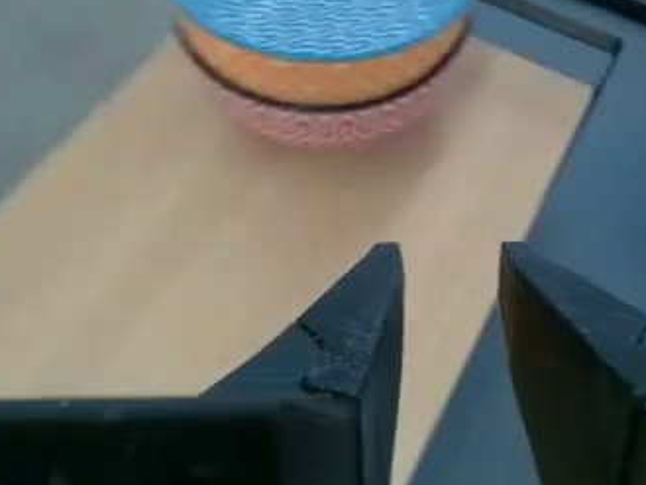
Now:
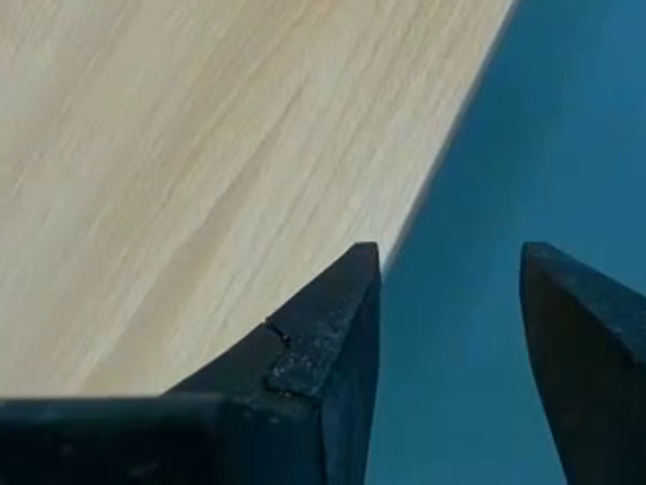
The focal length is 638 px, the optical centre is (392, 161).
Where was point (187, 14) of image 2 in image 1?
[186, 323]
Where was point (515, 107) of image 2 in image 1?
hidden
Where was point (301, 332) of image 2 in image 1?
on the gripper
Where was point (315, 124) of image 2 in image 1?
hidden
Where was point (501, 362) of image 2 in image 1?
out of view
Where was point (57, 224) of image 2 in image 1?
out of view
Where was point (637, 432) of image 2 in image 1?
on the gripper
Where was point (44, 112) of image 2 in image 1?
hidden
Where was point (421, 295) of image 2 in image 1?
out of view
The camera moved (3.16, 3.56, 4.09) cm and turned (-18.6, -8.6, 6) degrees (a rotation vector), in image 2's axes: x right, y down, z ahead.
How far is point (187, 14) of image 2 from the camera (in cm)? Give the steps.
Same point in image 1: (186, 323)
Lens distortion: small
With the camera's turn undone = (186, 323) rotated by (18.6, 8.6, -6) degrees = (299, 125)
Disparity in x = 299 - 187 = 112 px
Pixels from centre = 299 - 392 = -93 px
Depth = (focal length * move right - pixels from centre * move ahead) / disparity = (638 * 3.16 - (-93) * 4.09) / 112 = (2016.08 - (-380.37)) / 112 = 2396.45 / 112 = 21.4 cm
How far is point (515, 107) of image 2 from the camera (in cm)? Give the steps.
Same point in image 1: hidden, so can't triangulate
Depth by eye ≈ 35.9 cm
